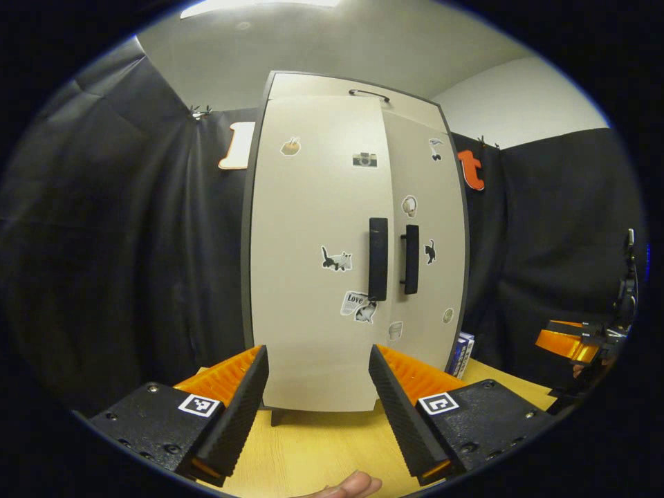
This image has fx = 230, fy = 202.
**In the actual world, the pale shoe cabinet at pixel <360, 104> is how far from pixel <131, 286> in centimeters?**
81.7

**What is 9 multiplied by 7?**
Nine multiplied by seven is 63.

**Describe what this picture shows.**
A wide-angle view from a gripper with black and orange jaws faces a pale two-door cabinet decorated with stickers, standing on a yellowish wooden surface in front of black curtains.

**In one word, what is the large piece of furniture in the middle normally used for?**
Storage

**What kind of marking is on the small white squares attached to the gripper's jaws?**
Black-and-white square marker patterns

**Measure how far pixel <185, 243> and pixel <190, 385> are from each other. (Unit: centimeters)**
90.1

